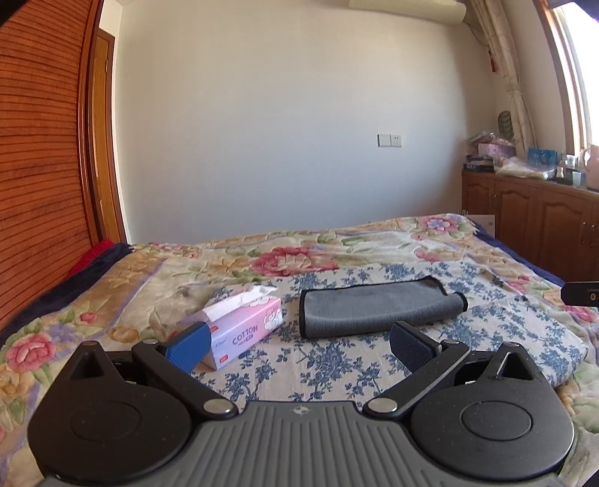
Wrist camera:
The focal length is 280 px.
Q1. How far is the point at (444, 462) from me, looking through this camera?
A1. It's about 3.8 cm away.

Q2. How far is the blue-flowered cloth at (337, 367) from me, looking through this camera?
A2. It's about 35.7 cm away.

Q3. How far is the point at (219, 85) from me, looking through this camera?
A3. It's about 150.2 cm away.

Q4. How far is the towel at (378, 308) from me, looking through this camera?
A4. It's about 48.3 cm away.

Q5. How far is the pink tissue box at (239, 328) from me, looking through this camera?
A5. It's about 38.7 cm away.

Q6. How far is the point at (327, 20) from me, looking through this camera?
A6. It's about 136.9 cm away.

